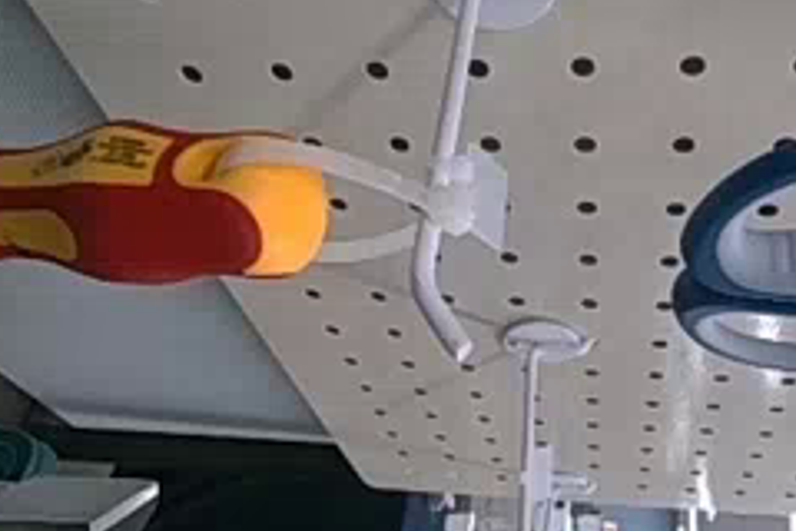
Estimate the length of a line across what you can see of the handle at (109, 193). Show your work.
Actual size ≈ 2.8 cm
Edges: (109, 124), (109, 280)
Size in the image = 280 - 124 = 156 px
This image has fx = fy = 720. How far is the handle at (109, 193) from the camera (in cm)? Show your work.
Depth = focal length * actual size / size in the image = 720 * 2.8 / 156 = 12.9 cm
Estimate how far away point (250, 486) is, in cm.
158.6
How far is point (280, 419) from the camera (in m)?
0.499
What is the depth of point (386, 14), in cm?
18.8
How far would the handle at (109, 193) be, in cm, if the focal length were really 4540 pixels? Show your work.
Depth = focal length * actual size / size in the image = 4540 * 2.8 / 156 = 81.5 cm
